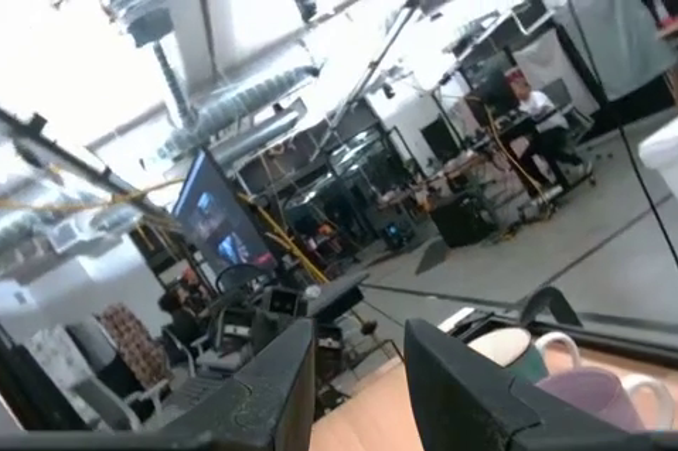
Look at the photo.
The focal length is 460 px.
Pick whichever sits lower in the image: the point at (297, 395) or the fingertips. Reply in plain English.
In the image, the point at (297, 395) appears lower than the fingertips.
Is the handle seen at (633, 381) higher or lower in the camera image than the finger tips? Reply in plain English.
The handle seen at (633, 381) is lower in the camera image.
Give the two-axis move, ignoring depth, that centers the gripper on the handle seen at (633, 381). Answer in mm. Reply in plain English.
Needs 252 mm right and 179 mm down to point at the handle seen at (633, 381).
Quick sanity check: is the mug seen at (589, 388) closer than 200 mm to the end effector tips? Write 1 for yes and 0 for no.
0
